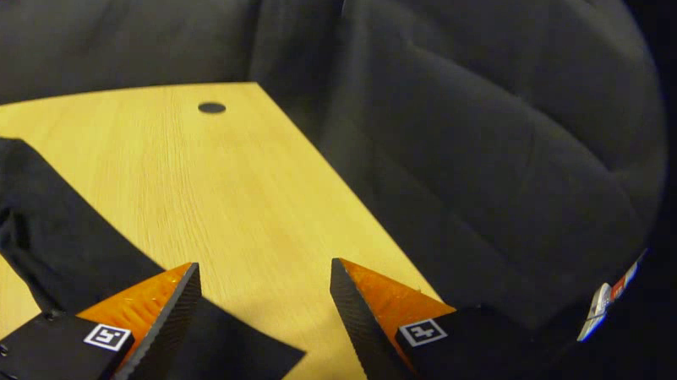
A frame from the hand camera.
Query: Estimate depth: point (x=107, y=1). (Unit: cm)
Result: 30.9 cm
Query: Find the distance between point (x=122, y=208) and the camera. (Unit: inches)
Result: 8.9 in
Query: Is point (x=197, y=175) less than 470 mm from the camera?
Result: yes
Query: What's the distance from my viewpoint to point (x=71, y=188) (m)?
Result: 0.215 m
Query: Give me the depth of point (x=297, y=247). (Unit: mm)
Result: 275 mm
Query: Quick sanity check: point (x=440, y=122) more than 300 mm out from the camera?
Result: yes
